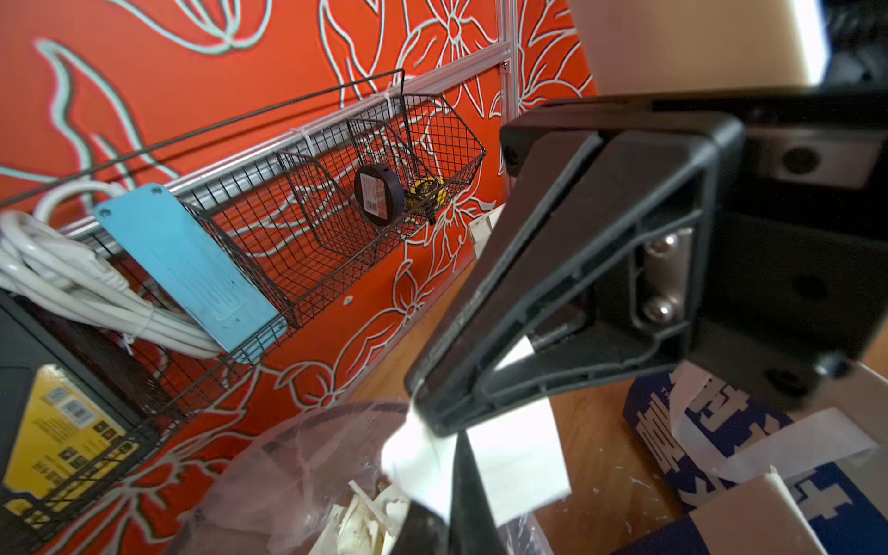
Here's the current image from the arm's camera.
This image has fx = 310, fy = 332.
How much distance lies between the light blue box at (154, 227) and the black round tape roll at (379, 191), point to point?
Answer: 23cm
